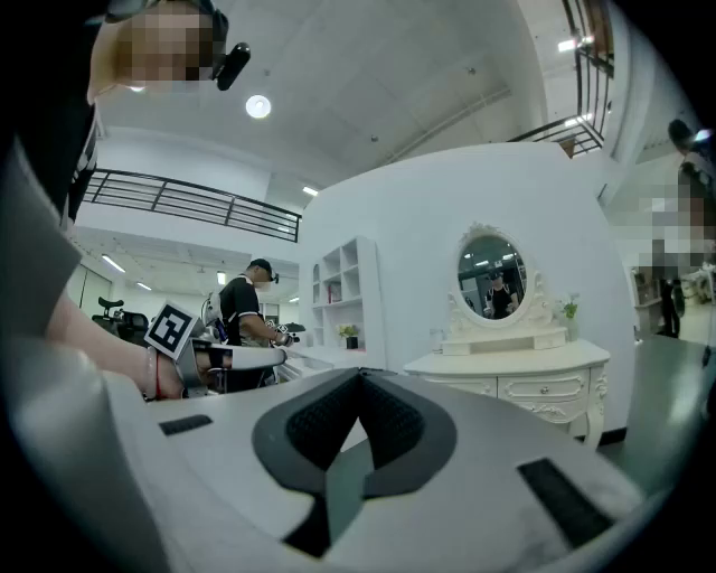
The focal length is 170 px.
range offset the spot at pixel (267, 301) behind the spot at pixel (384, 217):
2.53 m.
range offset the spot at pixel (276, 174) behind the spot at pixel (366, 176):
2.00 m.
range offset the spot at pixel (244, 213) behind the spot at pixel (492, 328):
2.30 m.
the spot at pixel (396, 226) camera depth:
1.65 m.
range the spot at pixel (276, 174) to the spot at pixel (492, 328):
5.79 m.
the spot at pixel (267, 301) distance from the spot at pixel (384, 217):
3.98 m.
